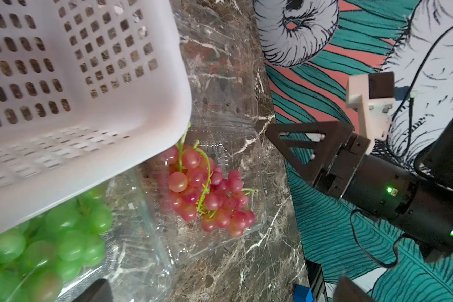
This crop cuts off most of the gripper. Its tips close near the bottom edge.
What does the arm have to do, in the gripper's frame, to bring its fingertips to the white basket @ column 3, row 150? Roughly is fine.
In the tool frame, the white basket is offset from the fingertips by 15 centimetres left, 2 centimetres up and 8 centimetres forward.
